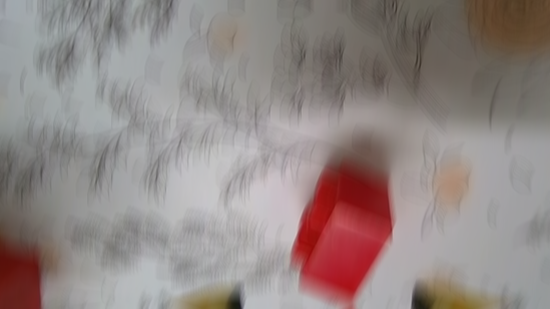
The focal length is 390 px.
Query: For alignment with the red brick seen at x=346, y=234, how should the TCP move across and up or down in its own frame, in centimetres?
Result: Right 0.6 cm / up 0.2 cm
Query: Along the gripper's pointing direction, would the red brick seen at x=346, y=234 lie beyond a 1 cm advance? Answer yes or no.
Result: Yes
